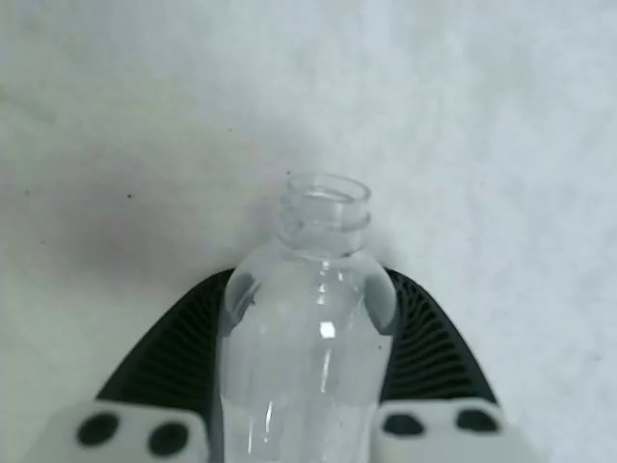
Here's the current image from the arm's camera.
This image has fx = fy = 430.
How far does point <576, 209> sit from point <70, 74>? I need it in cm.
15.6 cm
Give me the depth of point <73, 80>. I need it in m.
0.122 m
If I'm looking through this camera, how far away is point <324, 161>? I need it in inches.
5.1 in
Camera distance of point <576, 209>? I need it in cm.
13.7 cm
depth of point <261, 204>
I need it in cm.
13.5 cm
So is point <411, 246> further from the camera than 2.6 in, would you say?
Yes
